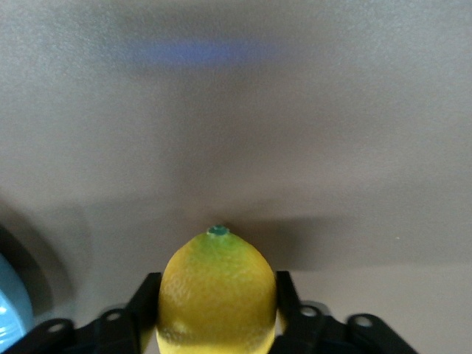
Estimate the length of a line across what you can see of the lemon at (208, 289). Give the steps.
True size ≈ 5.4 cm
Edge pixels: (160, 289), (275, 289)
Apparent size = 275 - 160 = 115 px
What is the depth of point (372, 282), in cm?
16.7
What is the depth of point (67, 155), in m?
0.15
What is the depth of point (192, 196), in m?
0.15
